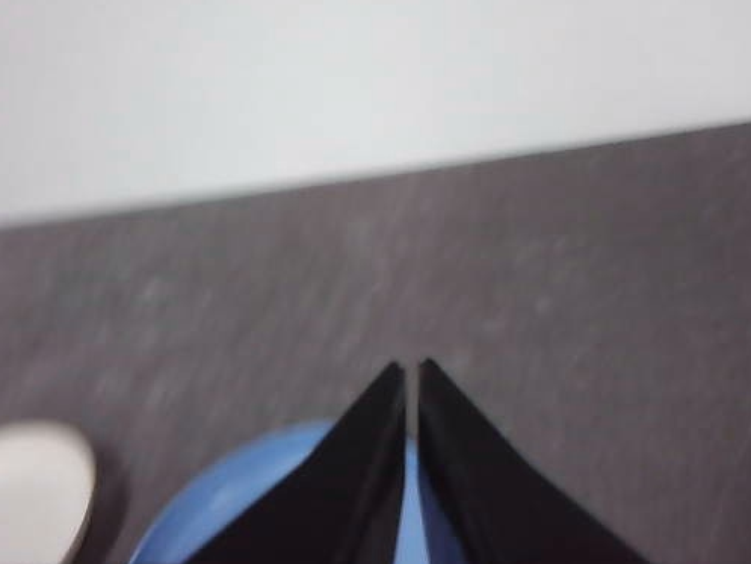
Should the end effector go left or right so it's aligned with the blue plate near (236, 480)? Answer in a sentence.

Aligning the TCP with the blue plate requires a shift to the left.

Determine if the end effector, advanced 40 cm along its pointing direction, would still be short of the blue plate. Reply YES or NO.

NO.

